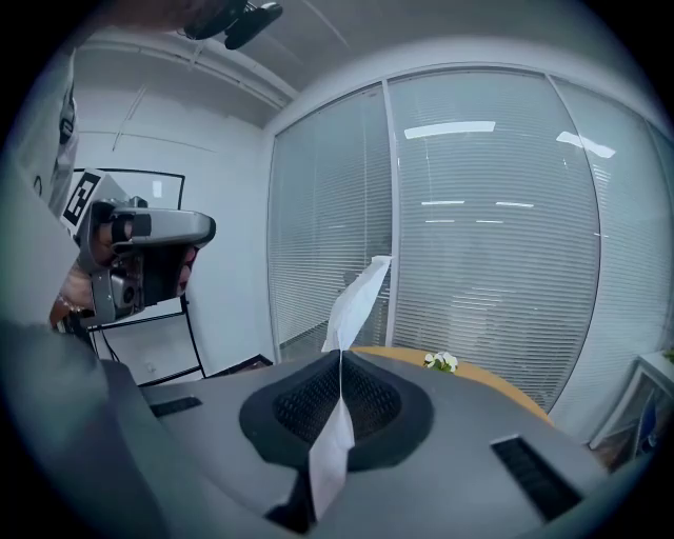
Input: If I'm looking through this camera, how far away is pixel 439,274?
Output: 26.9 inches.
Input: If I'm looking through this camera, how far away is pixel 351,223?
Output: 36.3 inches.
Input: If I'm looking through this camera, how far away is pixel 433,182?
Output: 26.2 inches.
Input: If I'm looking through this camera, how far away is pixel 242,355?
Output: 54.7 inches.
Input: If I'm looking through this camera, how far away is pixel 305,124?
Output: 42.8 inches.
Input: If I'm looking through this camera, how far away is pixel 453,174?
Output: 23.9 inches.
